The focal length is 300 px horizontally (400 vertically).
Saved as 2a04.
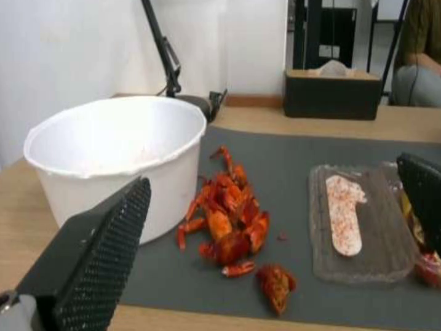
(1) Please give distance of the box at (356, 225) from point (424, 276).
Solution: Roughly 8.8 centimeters.
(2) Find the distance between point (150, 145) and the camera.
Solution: Roughly 51.2 centimeters.
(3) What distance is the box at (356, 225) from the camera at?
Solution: Roughly 37.9 centimeters.
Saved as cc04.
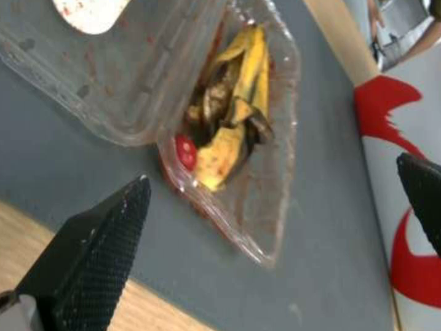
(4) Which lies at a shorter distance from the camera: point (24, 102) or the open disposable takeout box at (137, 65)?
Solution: Point (24, 102).
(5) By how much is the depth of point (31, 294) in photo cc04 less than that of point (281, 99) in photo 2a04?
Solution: 71.5 centimeters.
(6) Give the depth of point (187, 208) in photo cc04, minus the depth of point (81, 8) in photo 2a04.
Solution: -66.8 centimeters.
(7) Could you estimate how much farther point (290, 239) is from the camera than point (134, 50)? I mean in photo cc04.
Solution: Roughly 6.6 centimeters.
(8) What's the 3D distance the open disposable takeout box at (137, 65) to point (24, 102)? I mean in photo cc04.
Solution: Roughly 6.6 centimeters.
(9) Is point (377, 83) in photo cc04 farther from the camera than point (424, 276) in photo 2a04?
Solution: Yes.
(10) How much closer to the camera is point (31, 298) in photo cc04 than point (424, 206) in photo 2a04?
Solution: 2.7 centimeters.
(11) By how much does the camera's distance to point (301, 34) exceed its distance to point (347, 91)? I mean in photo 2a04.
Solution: Roughly 67.2 centimeters.
